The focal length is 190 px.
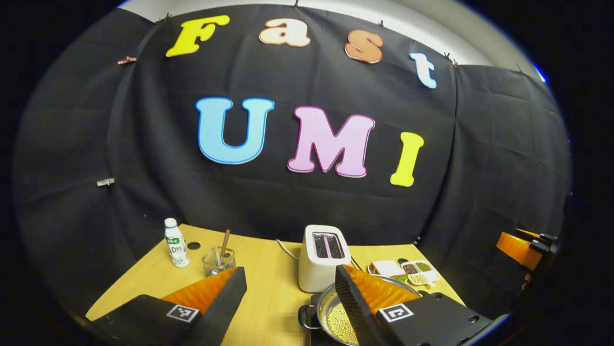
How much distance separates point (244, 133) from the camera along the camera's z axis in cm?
74.7

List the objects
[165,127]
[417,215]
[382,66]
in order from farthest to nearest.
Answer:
[417,215] > [382,66] > [165,127]

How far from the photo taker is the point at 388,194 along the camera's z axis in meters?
0.896

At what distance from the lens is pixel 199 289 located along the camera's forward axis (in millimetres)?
83

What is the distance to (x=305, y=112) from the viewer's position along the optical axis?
2.552 ft

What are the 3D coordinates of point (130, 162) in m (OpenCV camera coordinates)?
(-0.888, -0.082, 0.636)

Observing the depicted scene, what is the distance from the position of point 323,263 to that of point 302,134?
0.581 m

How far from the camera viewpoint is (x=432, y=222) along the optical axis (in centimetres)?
97.6

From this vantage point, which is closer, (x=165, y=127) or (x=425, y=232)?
(x=165, y=127)

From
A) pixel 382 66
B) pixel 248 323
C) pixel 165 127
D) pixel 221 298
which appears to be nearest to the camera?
pixel 221 298

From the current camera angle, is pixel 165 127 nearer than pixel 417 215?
Yes

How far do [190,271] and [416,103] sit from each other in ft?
4.265

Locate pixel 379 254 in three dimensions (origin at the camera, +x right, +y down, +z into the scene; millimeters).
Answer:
(329, 397, 711)

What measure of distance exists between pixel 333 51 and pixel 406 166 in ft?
2.438

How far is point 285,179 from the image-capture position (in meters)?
0.825

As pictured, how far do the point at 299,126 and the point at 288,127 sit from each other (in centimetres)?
4.9

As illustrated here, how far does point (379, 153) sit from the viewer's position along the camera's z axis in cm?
85.1

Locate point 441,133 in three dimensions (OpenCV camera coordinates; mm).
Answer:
(784, -270, 865)

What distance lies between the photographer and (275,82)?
0.724 metres

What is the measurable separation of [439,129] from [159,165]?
58.22 inches

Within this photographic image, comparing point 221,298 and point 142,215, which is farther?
point 142,215

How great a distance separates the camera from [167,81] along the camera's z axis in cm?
62.7

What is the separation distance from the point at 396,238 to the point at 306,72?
3.617ft
